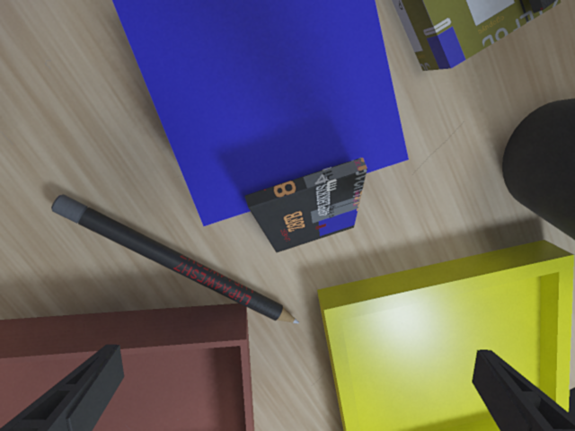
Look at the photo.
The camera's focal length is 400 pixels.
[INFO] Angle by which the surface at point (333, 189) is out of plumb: 36°
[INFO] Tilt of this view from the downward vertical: 18°
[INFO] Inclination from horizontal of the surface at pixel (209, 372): 0°
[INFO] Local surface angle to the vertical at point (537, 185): 7°
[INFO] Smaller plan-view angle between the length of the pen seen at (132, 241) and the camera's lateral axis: 32°
